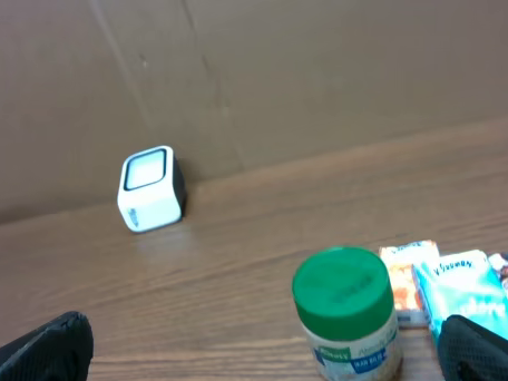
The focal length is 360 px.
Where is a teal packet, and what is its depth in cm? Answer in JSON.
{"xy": [460, 289], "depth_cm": 24.9}
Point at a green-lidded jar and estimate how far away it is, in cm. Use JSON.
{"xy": [343, 296], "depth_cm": 22.8}
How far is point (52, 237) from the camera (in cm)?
64.7
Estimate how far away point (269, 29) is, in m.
0.532
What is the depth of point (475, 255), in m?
0.261
